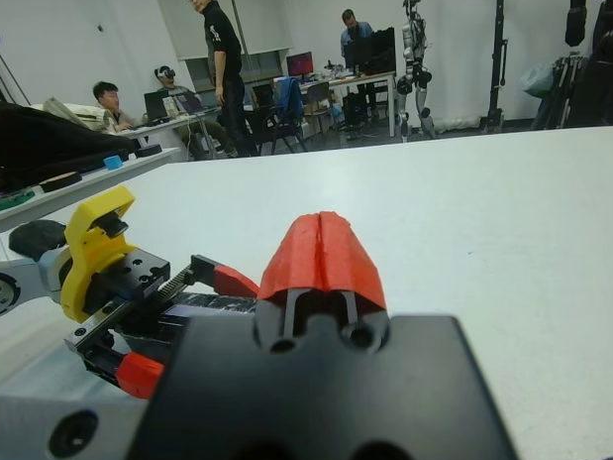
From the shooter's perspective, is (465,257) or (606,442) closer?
(606,442)

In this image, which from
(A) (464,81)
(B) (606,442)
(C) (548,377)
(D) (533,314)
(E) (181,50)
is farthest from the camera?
(E) (181,50)

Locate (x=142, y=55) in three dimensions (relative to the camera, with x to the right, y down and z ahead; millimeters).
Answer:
(-1616, -1717, 3047)

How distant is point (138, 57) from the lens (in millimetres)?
3020

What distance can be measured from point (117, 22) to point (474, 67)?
318.5 cm

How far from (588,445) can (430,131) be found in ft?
8.774

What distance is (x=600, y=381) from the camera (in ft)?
0.433

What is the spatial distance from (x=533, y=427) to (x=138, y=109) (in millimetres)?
3675

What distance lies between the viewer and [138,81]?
3.046 metres

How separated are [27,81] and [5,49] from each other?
253 millimetres

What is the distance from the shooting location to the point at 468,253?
9.96 inches

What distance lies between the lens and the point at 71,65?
2638 mm

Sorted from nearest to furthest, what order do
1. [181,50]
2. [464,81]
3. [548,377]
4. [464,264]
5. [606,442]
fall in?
[606,442] < [548,377] < [464,264] < [464,81] < [181,50]

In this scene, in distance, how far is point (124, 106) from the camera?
9.790 feet

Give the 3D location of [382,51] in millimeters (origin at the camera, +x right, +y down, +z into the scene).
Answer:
(631, -1470, 2495)

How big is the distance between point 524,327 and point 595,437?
0.067 m

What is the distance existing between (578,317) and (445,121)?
2.740 meters

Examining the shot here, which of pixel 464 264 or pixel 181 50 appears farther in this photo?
pixel 181 50

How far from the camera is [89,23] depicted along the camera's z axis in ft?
8.877

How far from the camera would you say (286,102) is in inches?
95.31

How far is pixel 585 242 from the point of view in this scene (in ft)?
0.765

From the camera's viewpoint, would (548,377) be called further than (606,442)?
Yes

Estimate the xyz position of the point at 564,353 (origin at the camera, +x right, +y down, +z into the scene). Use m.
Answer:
(0.141, 0.067, 0.150)
